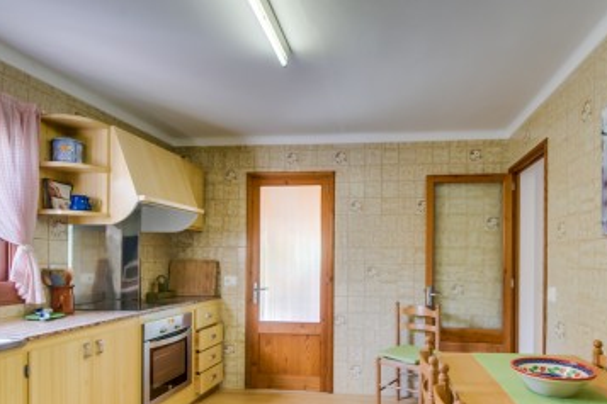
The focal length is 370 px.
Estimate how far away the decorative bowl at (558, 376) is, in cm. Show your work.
Opposite edges: (511, 366), (595, 376)
Real size ~ 33.4 cm
Size in pixels = sqrt((595 - 511)**2 + (376 - 366)**2) = 85 px
Distance from the camera = focal length * real size / size in pixels = 370 * 33.4 / 85 = 145.4 cm
